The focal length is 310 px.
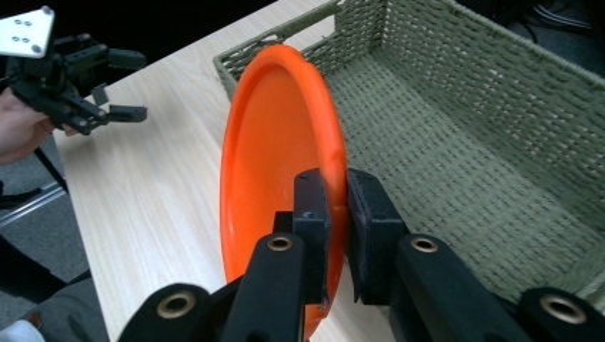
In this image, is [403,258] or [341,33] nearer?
[403,258]

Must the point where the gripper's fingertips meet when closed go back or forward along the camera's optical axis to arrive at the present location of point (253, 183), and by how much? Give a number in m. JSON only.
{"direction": "forward", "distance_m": 0.130}

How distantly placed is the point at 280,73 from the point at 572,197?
1.169ft

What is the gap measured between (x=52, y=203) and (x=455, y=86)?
1530 millimetres

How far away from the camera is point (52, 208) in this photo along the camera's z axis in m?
1.26

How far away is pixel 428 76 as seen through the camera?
17.23 inches

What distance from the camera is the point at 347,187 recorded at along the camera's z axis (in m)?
0.10

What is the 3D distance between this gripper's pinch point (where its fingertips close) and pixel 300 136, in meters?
0.07

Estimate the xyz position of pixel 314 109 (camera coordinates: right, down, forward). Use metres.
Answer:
(0.005, -0.022, 0.112)

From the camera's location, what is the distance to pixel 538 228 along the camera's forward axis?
0.33 meters

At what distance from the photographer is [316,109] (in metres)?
0.11

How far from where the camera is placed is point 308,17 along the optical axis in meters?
0.38

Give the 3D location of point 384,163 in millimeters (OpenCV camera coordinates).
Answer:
(103, -10, 389)

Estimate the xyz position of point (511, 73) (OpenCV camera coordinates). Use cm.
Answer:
(22.7, -10.6, 33.4)

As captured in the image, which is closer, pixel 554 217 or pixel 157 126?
pixel 554 217

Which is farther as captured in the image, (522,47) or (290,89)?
(522,47)

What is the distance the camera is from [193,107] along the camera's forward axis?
1.595 feet

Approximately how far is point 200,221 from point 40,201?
1303mm

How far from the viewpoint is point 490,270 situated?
31.2 cm

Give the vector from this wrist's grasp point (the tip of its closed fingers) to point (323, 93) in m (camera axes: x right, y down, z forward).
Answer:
(-0.001, -0.036, 0.004)

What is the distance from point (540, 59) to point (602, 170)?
0.419 ft

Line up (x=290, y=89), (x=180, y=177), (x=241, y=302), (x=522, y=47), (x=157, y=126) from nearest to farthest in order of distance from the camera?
(x=241, y=302) → (x=290, y=89) → (x=522, y=47) → (x=180, y=177) → (x=157, y=126)

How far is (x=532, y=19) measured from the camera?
5.002 ft

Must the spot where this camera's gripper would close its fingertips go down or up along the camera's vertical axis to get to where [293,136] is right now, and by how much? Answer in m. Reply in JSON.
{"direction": "up", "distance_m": 0.028}

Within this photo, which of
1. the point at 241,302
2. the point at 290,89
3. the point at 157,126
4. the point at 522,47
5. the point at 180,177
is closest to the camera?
the point at 241,302

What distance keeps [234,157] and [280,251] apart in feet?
0.67

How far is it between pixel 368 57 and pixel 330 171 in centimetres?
43.5
